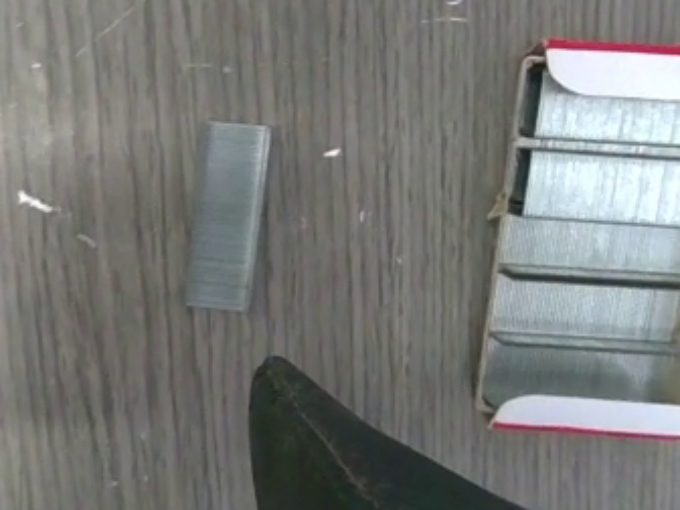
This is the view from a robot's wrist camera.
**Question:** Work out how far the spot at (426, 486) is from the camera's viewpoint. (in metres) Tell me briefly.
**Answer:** 0.092 m or so.

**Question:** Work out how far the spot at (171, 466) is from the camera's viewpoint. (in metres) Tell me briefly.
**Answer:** 0.176 m or so.

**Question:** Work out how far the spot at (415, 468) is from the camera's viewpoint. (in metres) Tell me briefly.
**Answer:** 0.097 m or so.

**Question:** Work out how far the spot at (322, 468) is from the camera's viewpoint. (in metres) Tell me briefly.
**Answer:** 0.097 m or so.

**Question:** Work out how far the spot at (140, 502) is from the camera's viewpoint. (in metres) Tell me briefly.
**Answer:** 0.176 m or so.

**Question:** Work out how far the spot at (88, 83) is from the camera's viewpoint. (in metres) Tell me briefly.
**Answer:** 0.158 m or so.

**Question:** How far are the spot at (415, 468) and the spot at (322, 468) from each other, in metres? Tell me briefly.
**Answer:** Just about 0.010 m.

